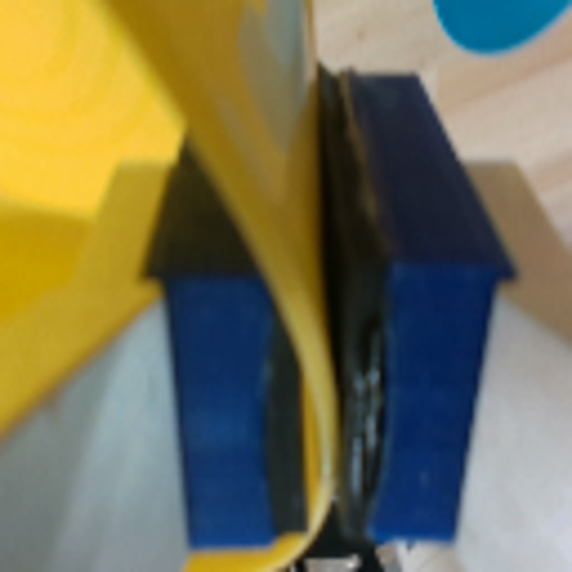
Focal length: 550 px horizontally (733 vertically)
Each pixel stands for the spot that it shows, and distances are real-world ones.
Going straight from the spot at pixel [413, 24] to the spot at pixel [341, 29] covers 1.9 inches.
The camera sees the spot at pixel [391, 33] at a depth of 14.0 inches.
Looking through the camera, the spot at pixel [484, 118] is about 16.4 inches away.
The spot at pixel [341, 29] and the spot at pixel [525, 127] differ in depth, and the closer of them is the spot at pixel [341, 29].
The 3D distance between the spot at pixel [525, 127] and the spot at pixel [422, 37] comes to 4.8 inches.
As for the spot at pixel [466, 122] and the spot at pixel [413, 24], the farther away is the spot at pixel [466, 122].
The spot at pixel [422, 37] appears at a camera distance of 14.3 inches.
